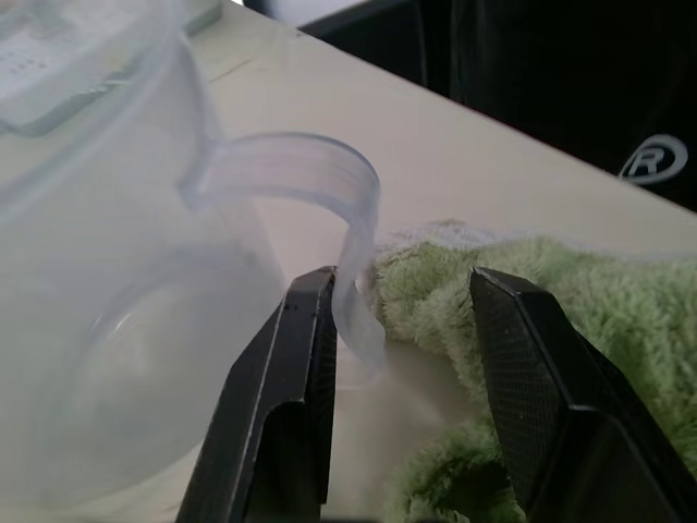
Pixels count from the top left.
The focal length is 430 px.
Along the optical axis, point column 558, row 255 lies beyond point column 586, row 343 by 38 mm.
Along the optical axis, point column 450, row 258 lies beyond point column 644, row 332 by 36 mm.
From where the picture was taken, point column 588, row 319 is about 85 mm away.
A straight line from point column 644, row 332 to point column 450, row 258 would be 47 mm long.
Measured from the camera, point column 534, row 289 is 77 mm away.
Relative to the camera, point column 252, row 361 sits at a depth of 66 mm.
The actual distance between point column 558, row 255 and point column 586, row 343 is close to 43 mm.
